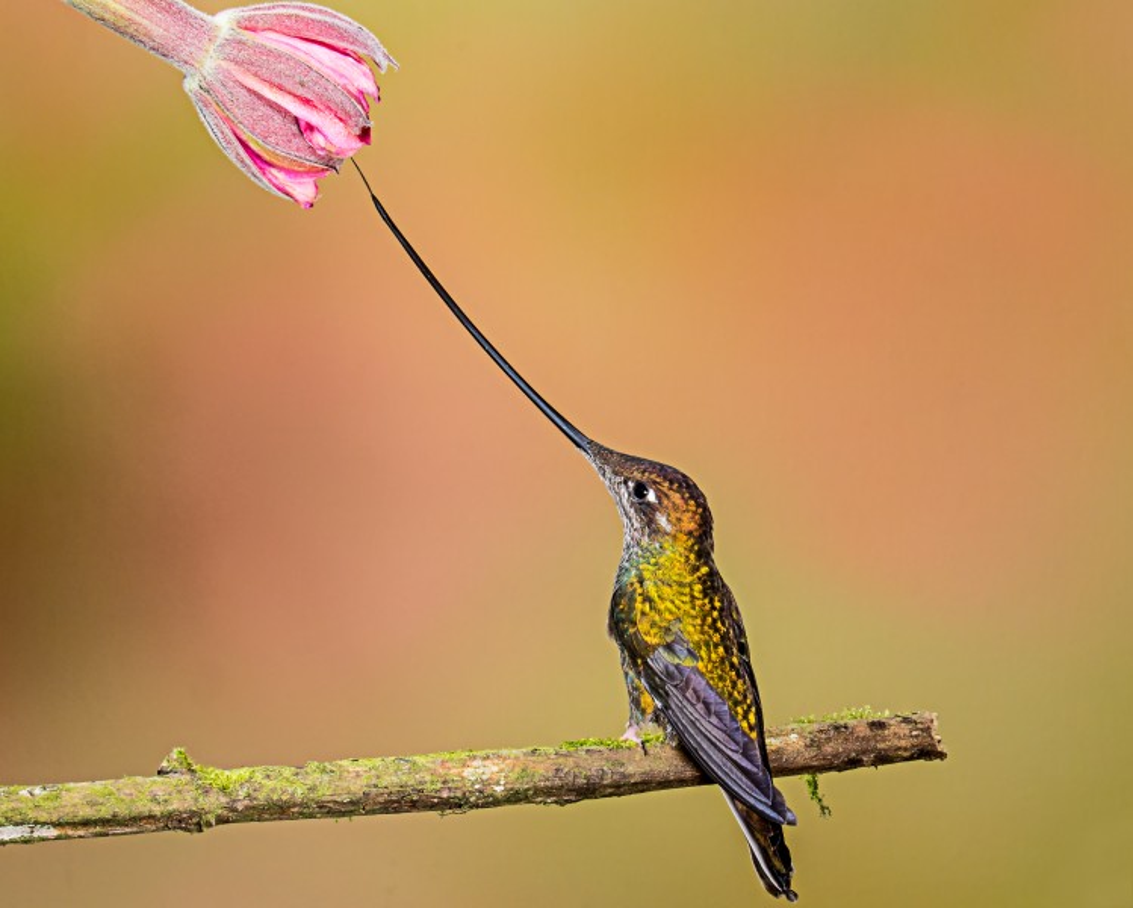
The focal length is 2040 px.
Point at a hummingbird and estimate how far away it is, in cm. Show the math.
Pixel: (672, 621)
Edges: (351, 161), (793, 899)
Size in pixels = sqrt((793 - 351)^2 + (899 - 161)^2) = 860 px
True size: about 22.5 cm
Depth = focal length * true size / size in pixels = 2040 * 22.5 / 860 = 53.4 cm
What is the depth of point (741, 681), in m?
0.530
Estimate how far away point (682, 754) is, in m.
0.513
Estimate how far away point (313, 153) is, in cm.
43.5
